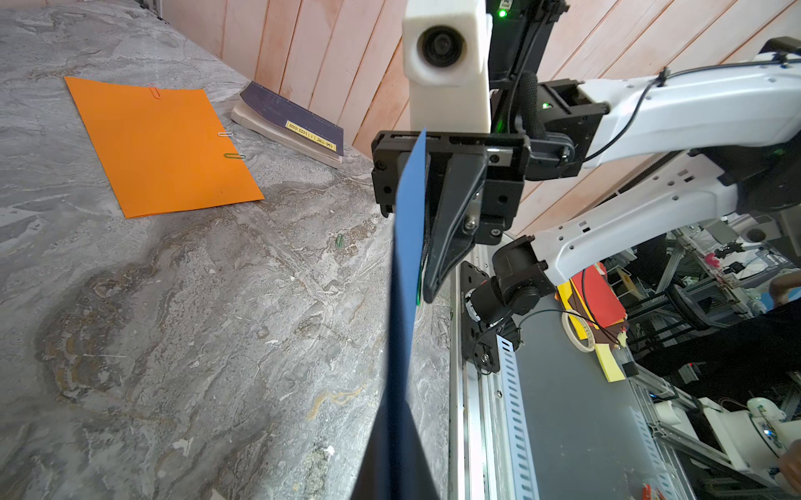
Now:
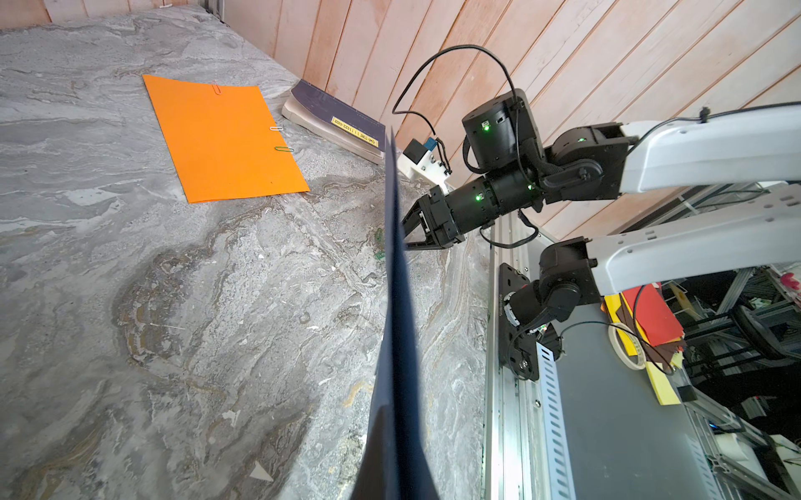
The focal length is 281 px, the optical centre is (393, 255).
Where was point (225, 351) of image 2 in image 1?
[173, 376]
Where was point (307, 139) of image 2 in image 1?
[260, 144]
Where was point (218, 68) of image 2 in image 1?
[156, 69]
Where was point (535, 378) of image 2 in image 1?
[496, 369]
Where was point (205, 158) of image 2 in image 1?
[144, 168]
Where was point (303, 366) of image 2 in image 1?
[262, 383]
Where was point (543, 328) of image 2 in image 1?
[503, 321]
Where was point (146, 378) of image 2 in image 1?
[80, 415]
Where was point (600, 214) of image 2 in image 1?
[549, 212]
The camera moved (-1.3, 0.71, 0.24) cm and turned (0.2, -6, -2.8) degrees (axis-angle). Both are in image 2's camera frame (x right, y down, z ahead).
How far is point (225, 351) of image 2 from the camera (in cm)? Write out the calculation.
Match in image 1: (173, 376)
Lens distortion: small
With the camera's turn undone = (173, 376) rotated by (-0.2, 6, 2.8) degrees = (212, 359)
Disparity in x = 212 − 225 = -13 px
Pixels from centre = 212 − 393 = -181 px
Depth = (focal length × move right − pixels from centre × move ahead) / disparity = (281 × (-1.3) − (-181) × 0.24) / (-13) = (-365.3 − (-43.44)) / (-13) = -321.86 / (-13) = 24.8 cm
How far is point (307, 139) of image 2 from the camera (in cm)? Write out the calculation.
Match in image 1: (260, 144)
Lens distortion: small
With the camera's turn undone = (260, 144) rotated by (-0.2, 6, 2.8) degrees = (300, 144)
Disparity in x = 300 − 307 = -7 px, too small to triangulate
Estimated depth ≈ 46.5 cm
